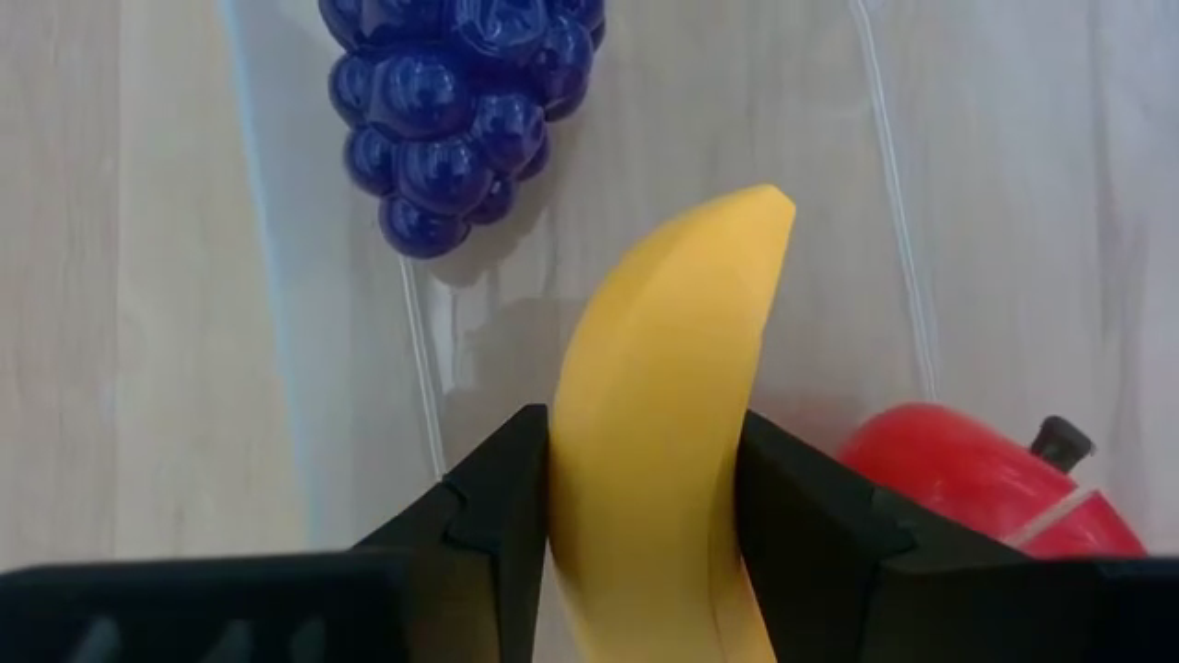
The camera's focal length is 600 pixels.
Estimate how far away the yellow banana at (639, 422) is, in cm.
8.7
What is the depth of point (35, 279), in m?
0.125
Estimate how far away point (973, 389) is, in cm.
14.6
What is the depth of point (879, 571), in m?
0.059
